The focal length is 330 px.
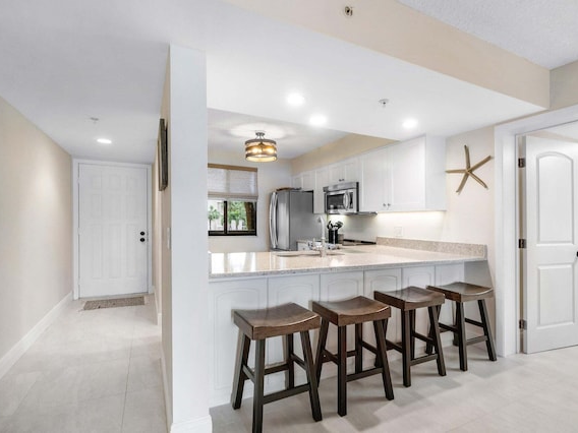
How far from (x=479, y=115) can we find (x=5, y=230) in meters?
3.99

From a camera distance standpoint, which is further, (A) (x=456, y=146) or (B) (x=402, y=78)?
(A) (x=456, y=146)

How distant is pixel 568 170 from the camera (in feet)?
10.4

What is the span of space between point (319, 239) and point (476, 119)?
3.10 meters

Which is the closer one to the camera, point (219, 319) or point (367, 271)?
point (219, 319)

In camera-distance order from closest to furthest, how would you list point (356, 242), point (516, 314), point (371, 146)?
point (516, 314) → point (371, 146) → point (356, 242)

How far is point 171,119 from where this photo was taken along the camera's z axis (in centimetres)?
173

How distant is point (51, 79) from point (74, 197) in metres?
3.20

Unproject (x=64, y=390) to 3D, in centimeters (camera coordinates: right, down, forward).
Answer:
(-160, 125, 239)

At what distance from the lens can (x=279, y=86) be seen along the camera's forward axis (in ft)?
7.11

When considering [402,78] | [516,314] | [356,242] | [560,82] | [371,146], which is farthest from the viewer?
[356,242]

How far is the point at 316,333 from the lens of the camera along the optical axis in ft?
8.39

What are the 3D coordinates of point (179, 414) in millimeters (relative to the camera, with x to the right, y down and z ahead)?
(-576, 1045, 1752)

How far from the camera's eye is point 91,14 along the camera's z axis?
1.48 metres

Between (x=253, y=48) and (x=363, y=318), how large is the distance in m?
1.71

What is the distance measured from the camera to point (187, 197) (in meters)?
1.77

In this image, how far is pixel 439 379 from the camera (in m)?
2.50

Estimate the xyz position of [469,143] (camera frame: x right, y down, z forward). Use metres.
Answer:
(1.78, -0.71, 3.19)

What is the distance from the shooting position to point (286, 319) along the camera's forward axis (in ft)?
6.47

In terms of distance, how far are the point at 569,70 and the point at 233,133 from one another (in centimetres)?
343

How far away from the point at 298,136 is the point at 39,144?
292 centimetres

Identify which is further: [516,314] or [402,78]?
[516,314]

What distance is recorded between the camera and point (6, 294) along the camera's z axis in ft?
8.94
